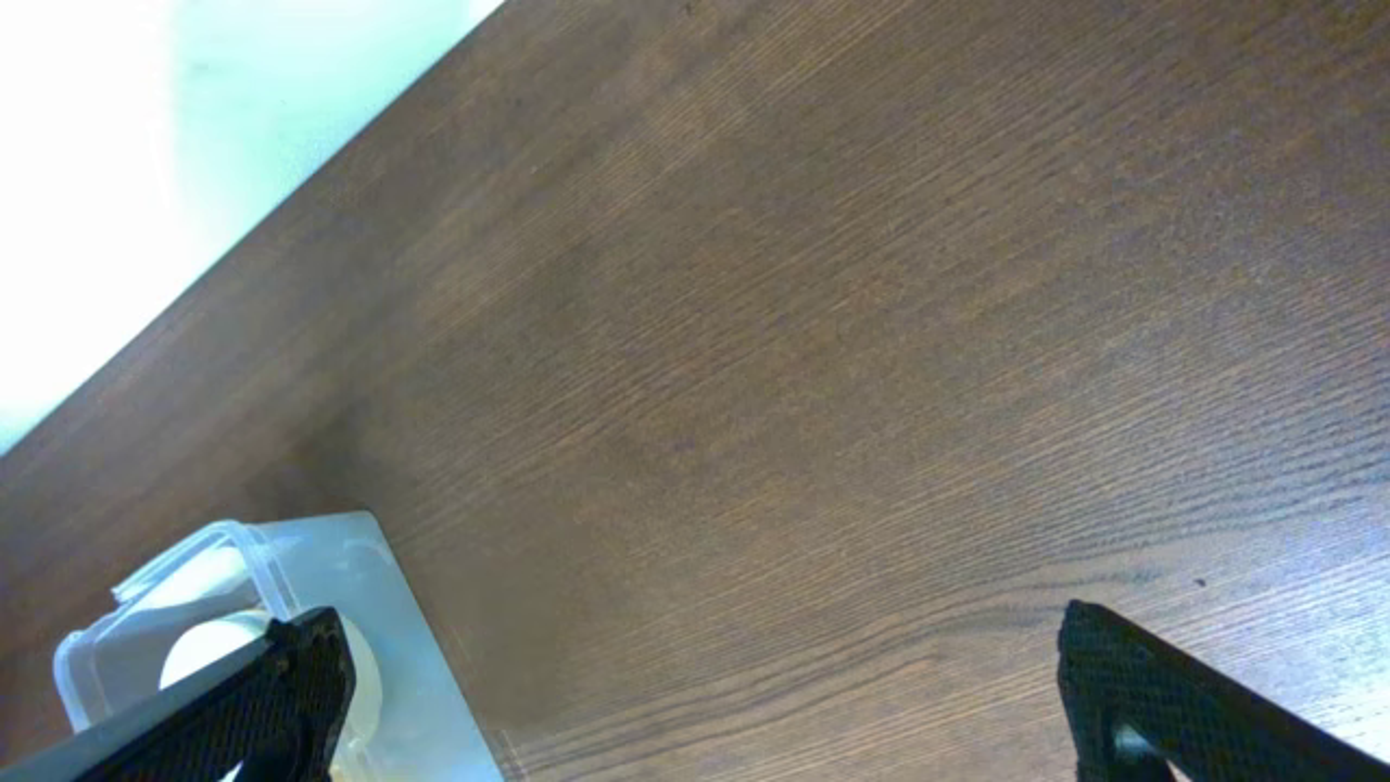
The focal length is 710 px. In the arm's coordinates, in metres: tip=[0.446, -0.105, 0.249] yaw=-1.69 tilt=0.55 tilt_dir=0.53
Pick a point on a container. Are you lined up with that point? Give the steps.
Container: at (402, 650)
Where the gripper would land: (879, 461)
Gap right in the picture ≈ -0.264 m
Gap up in the picture ≈ -0.119 m
Picture right, in the arm's axes = (cos(yaw), sin(yaw)) = (cos(-1.69), sin(-1.69)) = (-0.119, -0.993)
Picture up, in the arm's axes = (-sin(yaw), cos(yaw)) = (0.993, -0.119)
Move = gap right * picture right + gap up * picture up = -0.264 * (-0.119, -0.993) + (-0.119) * (0.993, -0.119) = (-0.087, 0.276) m
Target = tip + move = (0.446, -0.105) + (-0.087, 0.276) = (0.359, 0.171) m
Length of the move = sqrt((-0.087)^2 + 0.276^2) = 0.289 m
Lined up (within 0.02 m)? 0.289 >= 0.02, so no
